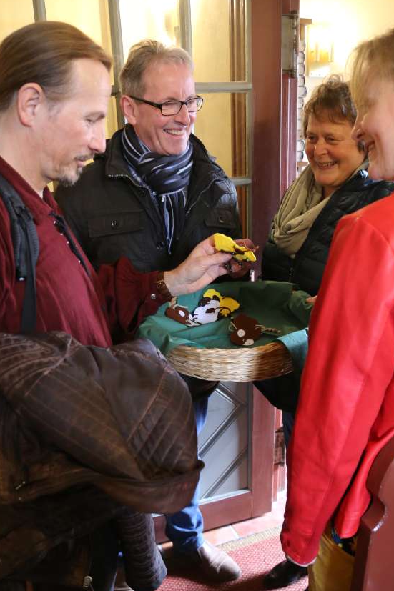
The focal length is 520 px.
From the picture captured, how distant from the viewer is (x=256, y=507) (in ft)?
6.87

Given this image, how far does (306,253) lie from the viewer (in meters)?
1.51

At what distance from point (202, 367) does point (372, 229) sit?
0.47m

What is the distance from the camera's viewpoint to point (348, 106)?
4.90 feet

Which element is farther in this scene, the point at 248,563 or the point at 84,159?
the point at 248,563

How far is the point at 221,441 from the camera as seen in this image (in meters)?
1.99

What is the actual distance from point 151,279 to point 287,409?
53cm

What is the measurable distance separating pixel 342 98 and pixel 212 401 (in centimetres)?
110

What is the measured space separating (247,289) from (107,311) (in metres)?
0.44

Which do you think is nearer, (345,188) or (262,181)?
(345,188)

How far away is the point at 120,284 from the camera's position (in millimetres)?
1297

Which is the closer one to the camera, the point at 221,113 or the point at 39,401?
the point at 39,401

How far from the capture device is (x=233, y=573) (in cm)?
177

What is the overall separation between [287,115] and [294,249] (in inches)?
21.5

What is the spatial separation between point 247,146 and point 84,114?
96cm

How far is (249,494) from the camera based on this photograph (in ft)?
6.78

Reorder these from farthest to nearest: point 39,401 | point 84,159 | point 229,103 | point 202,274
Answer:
point 229,103, point 202,274, point 84,159, point 39,401

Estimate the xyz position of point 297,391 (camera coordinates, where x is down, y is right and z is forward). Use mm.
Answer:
(250, 258, 1340)

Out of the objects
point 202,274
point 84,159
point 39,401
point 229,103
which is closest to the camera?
point 39,401

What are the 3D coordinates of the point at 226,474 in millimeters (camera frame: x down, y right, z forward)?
(707, 116, 2028)

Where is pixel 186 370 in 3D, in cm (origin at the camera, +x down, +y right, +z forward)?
(16, -2, 114)

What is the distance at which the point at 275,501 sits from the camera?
86.3 inches

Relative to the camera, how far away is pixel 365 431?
825mm
